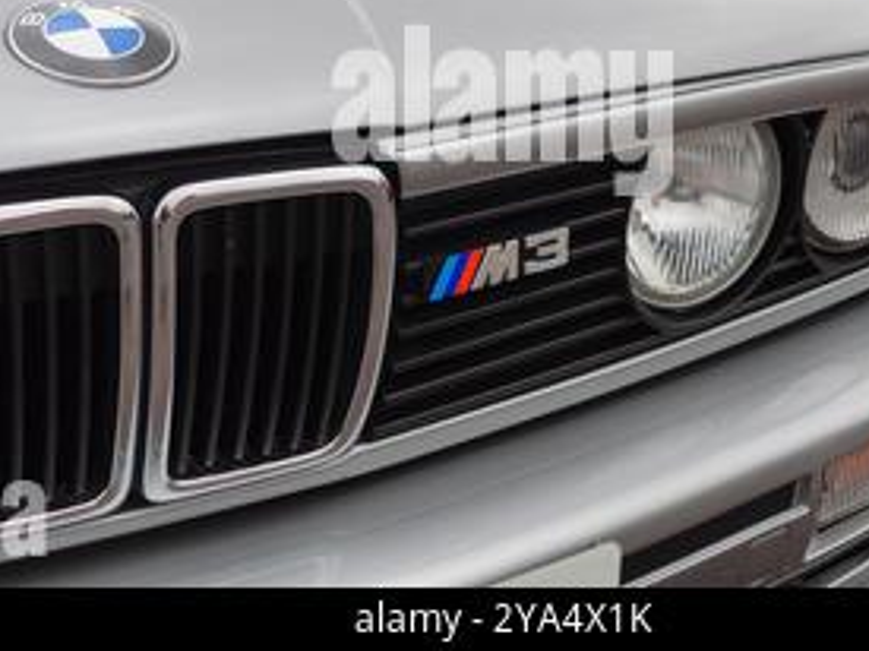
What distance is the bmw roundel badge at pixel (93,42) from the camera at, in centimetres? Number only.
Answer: 111.3
